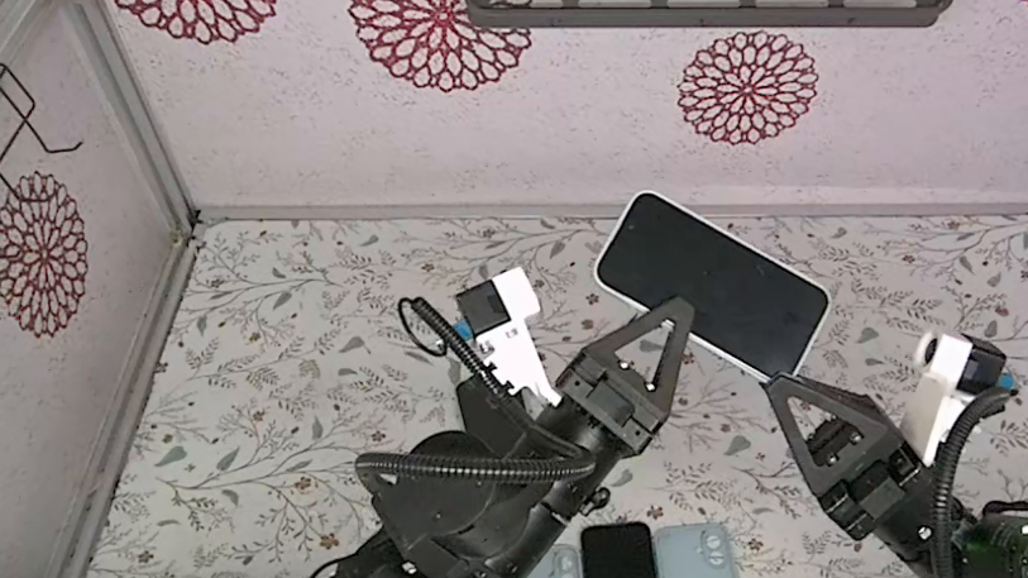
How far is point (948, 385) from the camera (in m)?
0.60
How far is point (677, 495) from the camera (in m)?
0.98
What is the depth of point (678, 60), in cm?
111.9
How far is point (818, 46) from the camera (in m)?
1.10
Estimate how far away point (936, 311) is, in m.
1.14
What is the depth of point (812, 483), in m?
0.61
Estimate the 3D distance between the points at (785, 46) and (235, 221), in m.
0.74
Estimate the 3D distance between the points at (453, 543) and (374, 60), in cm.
75.1
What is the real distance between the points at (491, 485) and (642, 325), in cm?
16.3
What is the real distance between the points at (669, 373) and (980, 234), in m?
0.79
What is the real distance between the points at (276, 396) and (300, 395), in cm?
2.7
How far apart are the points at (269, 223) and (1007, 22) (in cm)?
93.3
